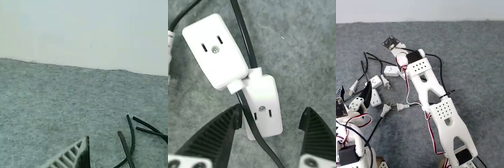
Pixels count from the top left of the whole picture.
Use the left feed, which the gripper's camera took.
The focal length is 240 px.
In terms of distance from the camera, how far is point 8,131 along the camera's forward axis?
42.6cm

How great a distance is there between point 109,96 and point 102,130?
0.317 ft

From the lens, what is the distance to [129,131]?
407 mm

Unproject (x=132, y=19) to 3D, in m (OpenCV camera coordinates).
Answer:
(0.102, -0.134, 0.512)

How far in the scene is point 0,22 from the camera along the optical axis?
0.632 m

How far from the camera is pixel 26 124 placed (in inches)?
17.16

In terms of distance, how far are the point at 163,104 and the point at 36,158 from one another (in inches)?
9.95

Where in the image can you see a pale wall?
(116, 18)

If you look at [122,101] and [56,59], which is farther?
[56,59]

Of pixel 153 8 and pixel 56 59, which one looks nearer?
pixel 153 8

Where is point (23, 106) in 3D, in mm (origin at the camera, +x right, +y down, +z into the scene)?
(-115, 43, 483)

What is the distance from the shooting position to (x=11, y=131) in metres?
0.426

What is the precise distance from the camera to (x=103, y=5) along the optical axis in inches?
20.39

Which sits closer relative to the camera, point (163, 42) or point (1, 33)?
point (163, 42)

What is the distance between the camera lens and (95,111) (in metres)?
0.454

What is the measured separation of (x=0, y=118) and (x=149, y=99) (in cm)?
28.0

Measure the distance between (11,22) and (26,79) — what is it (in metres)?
0.153

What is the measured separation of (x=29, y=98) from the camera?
50.1 centimetres
